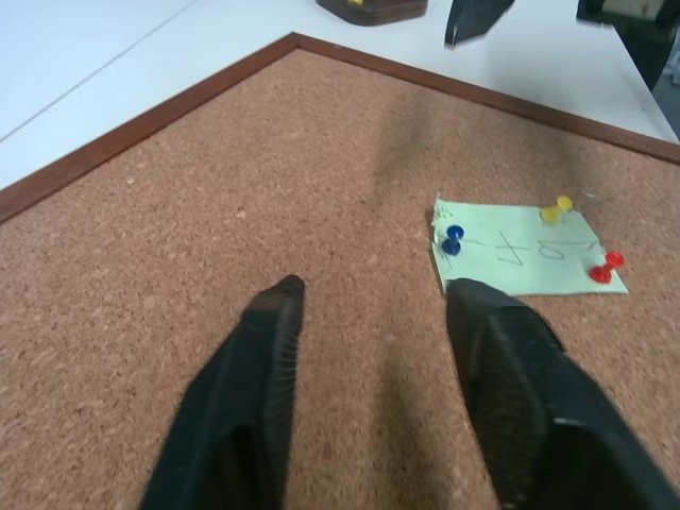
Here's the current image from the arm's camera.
- The yellow pin located at (555, 211) is less than 8 cm from camera, true? Answer yes or no.
- no
- The point at (141, 203) or the point at (240, 129): which one is farther away from the camera?
- the point at (240, 129)
- what depth is the point at (354, 493) at
- 11.3 cm
- How far off is the point at (562, 251) from whoever took this picture?
- 17.8 cm
- Which is farther from the spot the photo was taken from, the point at (407, 384) or the point at (591, 140)?
- the point at (591, 140)
- How far is the point at (378, 49) from me, looking through this camera?
- 33.7 cm
